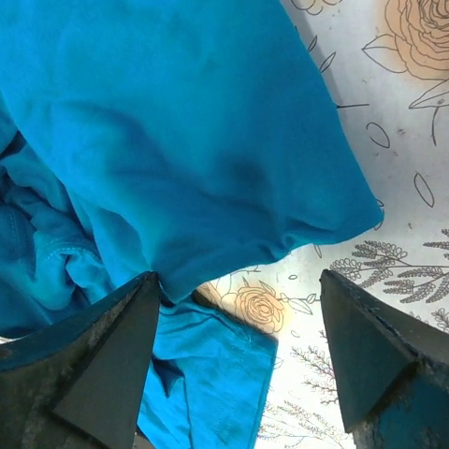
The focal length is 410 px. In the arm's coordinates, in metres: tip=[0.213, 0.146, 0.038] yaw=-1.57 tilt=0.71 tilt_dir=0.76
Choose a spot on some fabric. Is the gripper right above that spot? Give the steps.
Fabric: at (76, 125)
Spot straight below the gripper: (253, 267)
Offset right in the picture ≈ -0.071 m
Offset up in the picture ≈ 0.051 m
Picture right, in the arm's axes = (cos(yaw), sin(yaw)) = (cos(-1.57), sin(-1.57)) = (0.001, -1.000)
Picture up, in the arm's axes = (-sin(yaw), cos(yaw)) = (1.000, 0.001)
Move = offset right · picture right + offset up · picture up = -0.071 · (0.001, -1.000) + 0.051 · (1.000, 0.001) = (0.051, 0.071) m
Goal = tip + move = (0.213, 0.146) + (0.051, 0.071) = (0.264, 0.217) m
Distance to move = √(0.051² + 0.071²) = 0.087 m
Lined up (within 0.02 m)? 0.087 ≥ 0.02, so no
